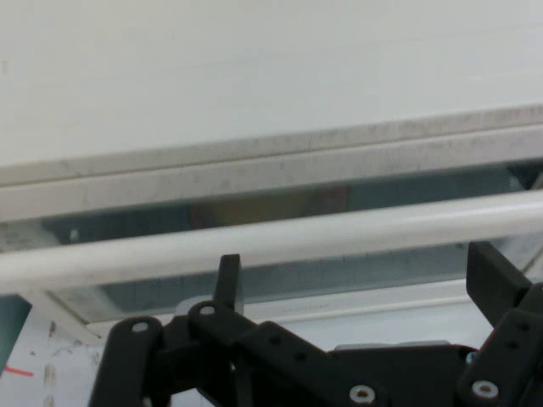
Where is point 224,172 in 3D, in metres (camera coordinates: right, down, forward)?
(-0.026, -0.017, 0.281)

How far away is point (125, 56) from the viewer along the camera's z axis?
0.295m

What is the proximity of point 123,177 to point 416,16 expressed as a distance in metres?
0.190

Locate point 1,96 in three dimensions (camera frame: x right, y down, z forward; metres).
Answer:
(-0.149, -0.059, 0.285)

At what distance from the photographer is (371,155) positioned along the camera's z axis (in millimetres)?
281

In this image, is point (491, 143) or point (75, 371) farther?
point (75, 371)

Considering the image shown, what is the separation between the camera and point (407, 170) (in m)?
0.295

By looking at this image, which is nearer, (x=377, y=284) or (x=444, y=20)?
(x=444, y=20)

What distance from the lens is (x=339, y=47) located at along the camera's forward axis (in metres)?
0.290

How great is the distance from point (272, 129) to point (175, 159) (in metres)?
0.054

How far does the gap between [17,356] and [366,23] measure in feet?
1.571

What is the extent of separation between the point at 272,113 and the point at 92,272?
0.398ft

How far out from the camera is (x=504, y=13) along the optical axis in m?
0.296

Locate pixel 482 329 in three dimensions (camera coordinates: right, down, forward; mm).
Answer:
(210, 127, 518)

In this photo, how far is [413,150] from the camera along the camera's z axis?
0.282 m

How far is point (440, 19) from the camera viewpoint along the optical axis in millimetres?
296

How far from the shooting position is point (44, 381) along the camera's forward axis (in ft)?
1.711

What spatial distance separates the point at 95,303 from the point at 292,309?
175mm

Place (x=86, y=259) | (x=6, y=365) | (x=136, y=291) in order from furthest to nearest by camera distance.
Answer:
(x=6, y=365) > (x=136, y=291) > (x=86, y=259)

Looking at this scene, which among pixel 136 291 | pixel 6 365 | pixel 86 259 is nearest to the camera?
pixel 86 259

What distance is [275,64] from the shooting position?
0.286m

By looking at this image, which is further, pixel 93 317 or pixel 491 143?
pixel 93 317
